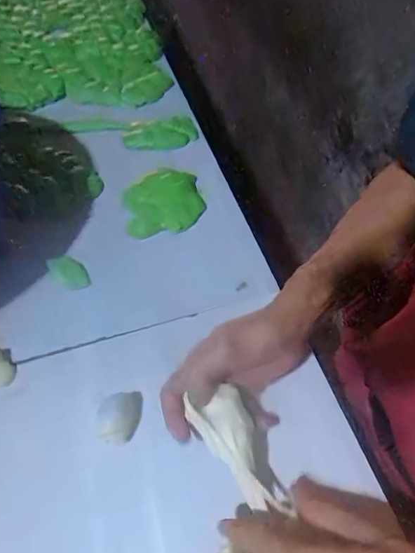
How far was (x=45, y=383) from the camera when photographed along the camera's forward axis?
431 mm

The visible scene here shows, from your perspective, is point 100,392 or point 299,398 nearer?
point 299,398

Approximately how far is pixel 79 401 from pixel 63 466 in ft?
0.22

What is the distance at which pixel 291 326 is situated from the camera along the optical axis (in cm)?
34.2

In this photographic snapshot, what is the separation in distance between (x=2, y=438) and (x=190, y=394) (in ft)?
0.69

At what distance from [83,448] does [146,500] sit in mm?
87

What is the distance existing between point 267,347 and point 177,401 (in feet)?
0.28

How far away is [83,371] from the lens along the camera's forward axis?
44.4 cm

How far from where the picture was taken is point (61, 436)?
426mm

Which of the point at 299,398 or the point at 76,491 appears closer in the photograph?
the point at 299,398

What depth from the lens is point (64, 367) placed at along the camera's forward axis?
43.9cm

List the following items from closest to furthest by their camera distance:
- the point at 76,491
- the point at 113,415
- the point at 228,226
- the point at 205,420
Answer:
the point at 205,420
the point at 113,415
the point at 76,491
the point at 228,226

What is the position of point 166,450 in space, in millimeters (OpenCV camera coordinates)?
(-44, 188, 440)

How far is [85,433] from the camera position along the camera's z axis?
0.43m

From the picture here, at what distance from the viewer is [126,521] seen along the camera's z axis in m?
0.41

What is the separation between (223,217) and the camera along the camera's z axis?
0.59 meters

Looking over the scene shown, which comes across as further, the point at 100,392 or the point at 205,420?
the point at 100,392

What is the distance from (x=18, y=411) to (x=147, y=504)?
0.16 meters

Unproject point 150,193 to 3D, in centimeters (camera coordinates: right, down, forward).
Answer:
(-7.4, -10.7, 57.4)

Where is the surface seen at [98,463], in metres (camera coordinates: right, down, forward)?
(-0.113, 0.196, 0.429)

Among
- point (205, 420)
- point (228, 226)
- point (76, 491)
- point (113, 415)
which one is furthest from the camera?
point (228, 226)

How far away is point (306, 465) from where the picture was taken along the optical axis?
1.139 feet

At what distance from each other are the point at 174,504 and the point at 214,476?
5.0 centimetres
